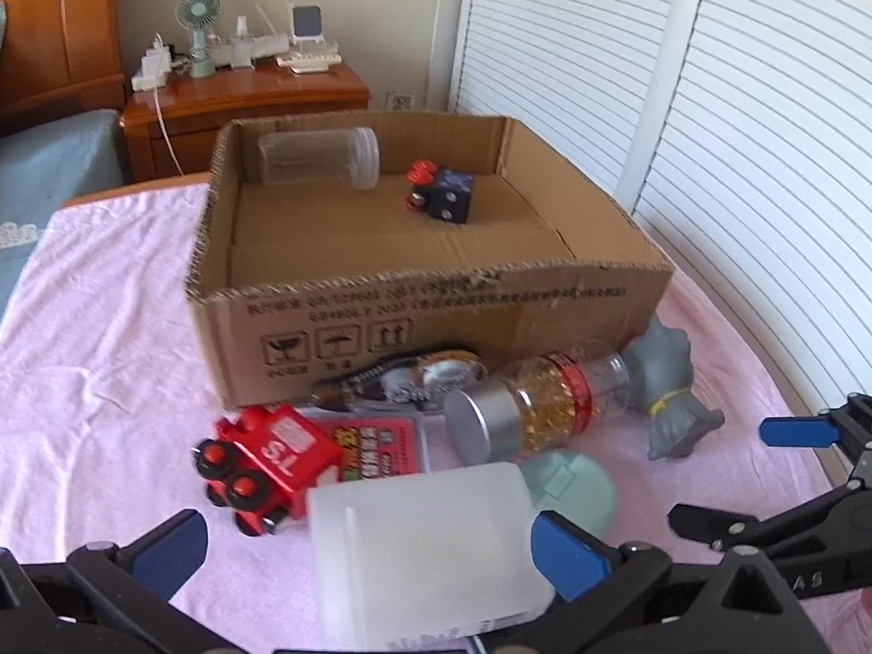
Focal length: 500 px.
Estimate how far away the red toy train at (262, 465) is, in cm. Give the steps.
Actual size ≈ 5.0 cm
Edges: (224, 506), (307, 419)
Apparent size = √((307 - 224)² + (506 - 419)²) = 120 px
Distance = focal length × actual size / apparent size = 500 × 5.0 / 120 = 20.8 cm
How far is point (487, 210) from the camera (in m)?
0.371
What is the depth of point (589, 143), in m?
0.728
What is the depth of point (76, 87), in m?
0.761
